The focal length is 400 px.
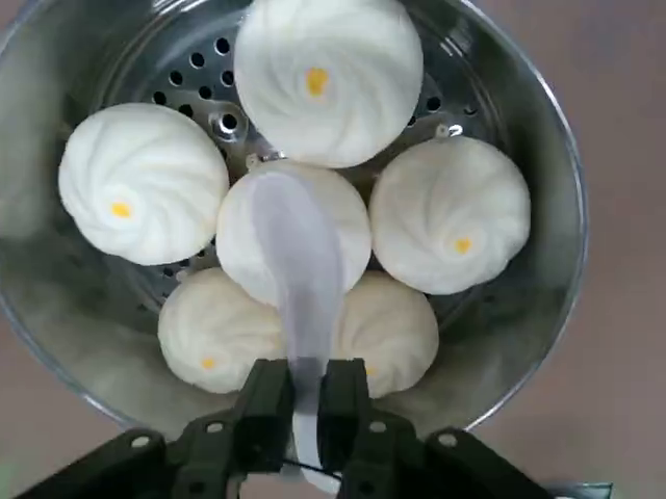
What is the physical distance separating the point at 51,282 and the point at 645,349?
1.797 feet

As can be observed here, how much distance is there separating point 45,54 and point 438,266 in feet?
0.613

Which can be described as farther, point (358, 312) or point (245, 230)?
point (358, 312)

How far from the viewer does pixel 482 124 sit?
0.661 feet

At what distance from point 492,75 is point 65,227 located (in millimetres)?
228

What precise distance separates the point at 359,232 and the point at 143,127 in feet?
0.353

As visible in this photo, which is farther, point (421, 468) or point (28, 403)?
point (28, 403)

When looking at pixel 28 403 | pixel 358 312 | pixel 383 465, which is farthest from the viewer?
pixel 28 403

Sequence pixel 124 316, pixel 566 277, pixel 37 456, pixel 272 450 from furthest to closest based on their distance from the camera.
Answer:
pixel 37 456
pixel 124 316
pixel 566 277
pixel 272 450

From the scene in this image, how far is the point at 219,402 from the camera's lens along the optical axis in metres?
0.251

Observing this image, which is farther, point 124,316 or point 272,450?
point 124,316

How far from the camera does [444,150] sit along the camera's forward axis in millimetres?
181

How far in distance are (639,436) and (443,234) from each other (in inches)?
20.80

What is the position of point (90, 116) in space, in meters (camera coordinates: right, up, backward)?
(-0.111, 0.062, -0.180)

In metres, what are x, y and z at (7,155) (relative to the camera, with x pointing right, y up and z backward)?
(-0.140, 0.042, -0.170)

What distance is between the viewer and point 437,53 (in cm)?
18.8

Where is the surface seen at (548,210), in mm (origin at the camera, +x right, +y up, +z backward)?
(92, 19, -172)

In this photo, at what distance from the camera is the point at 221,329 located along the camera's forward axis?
8.49 inches

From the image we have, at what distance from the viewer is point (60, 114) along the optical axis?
0.615 feet

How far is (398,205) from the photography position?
0.185 metres

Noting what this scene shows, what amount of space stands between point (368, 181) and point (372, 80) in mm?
62

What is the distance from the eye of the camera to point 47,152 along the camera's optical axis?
0.188 meters

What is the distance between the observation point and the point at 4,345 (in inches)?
17.74
